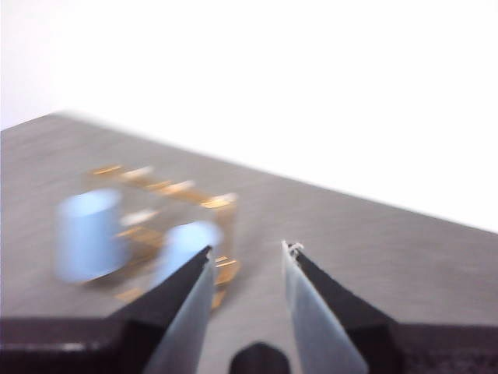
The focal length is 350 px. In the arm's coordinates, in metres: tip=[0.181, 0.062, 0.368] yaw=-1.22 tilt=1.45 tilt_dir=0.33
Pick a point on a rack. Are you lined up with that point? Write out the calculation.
Rack: at (167, 191)
Spot straight below the gripper: (237, 346)
Gap right in the image ≈ -0.100 m
Gap up in the image ≈ 0.343 m
Image right, in the arm's axes = (cos(yaw), sin(yaw)) = (cos(-1.22), sin(-1.22)) = (0.344, -0.939)
Image up, in the arm's axes = (-sin(yaw), cos(yaw)) = (0.939, 0.344)
Move = gap right × image right + gap up × image up = -0.100 × (0.344, -0.939) + 0.343 × (0.939, 0.344) = (0.288, 0.212) m
Target = tip + move = (0.181, 0.062) + (0.288, 0.212) = (0.469, 0.274) m
Length of the move = √(0.288² + 0.212²) = 0.358 m
Lined up (within 0.02 m)? 0.358 ≥ 0.02, so no
